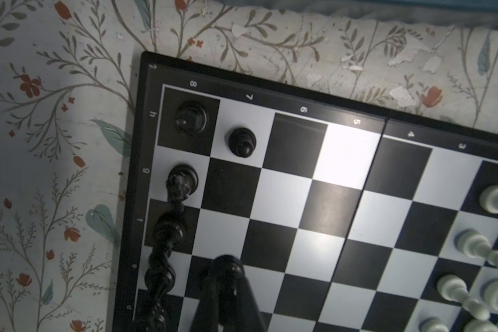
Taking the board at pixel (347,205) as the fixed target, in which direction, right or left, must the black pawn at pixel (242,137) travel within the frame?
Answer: Right.
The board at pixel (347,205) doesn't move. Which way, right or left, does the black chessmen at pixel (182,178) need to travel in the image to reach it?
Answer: Right.
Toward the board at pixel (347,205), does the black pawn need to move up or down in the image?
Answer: Down.
